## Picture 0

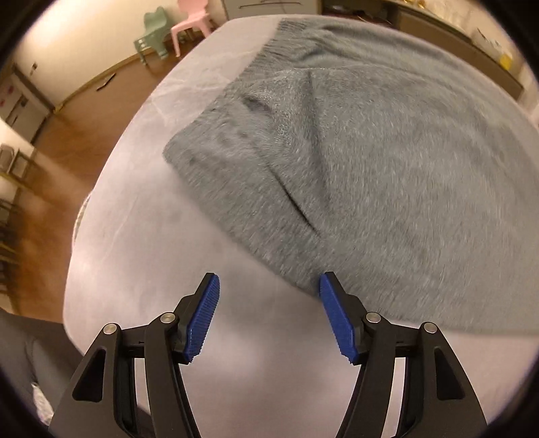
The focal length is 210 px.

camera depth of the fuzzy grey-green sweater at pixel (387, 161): 150 mm
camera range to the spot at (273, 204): 153 mm
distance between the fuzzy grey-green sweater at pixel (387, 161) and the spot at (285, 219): 102 mm
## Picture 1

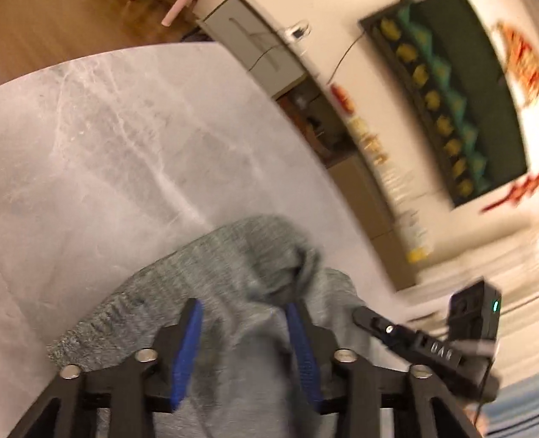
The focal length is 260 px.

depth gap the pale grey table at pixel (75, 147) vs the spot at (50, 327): 48 mm
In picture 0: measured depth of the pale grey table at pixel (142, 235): 171 mm
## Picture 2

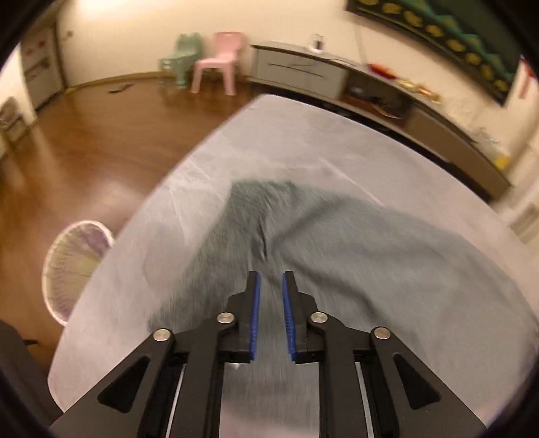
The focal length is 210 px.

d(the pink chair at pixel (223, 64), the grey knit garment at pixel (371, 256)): 1644 mm
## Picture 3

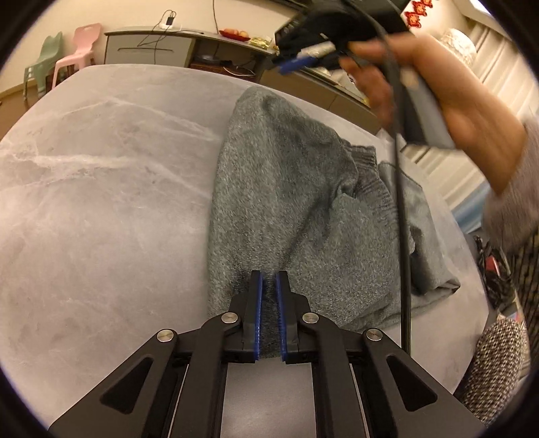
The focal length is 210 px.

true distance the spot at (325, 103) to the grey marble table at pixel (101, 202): 1652 mm
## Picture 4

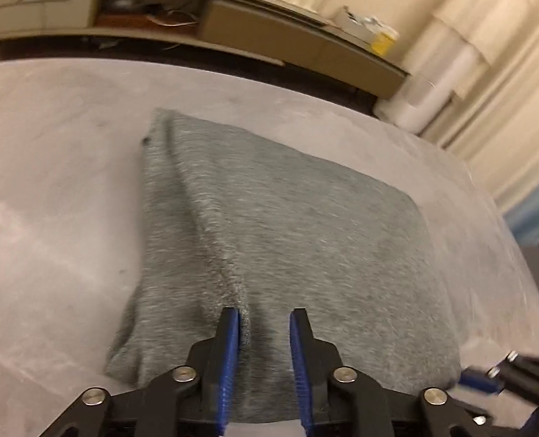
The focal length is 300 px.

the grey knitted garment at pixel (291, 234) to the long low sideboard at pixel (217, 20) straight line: 1271 mm
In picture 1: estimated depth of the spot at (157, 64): 238 mm
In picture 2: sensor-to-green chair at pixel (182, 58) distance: 1240 mm
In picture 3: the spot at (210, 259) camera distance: 129 mm
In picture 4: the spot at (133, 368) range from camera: 125 mm
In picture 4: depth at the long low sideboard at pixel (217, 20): 1079 mm
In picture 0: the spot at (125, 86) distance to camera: 1279 mm
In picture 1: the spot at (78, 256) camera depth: 116 mm
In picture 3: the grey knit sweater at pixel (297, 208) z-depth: 159 mm
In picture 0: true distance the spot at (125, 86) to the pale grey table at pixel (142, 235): 2101 mm
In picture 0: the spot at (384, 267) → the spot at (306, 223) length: 66 mm
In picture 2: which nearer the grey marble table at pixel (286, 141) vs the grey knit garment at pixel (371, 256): the grey knit garment
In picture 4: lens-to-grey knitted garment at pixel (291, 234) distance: 193 mm
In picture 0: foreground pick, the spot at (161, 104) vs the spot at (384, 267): the spot at (384, 267)
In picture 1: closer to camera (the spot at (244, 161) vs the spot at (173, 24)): the spot at (244, 161)
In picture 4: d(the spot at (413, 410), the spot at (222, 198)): 157 mm
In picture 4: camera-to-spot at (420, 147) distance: 531 mm
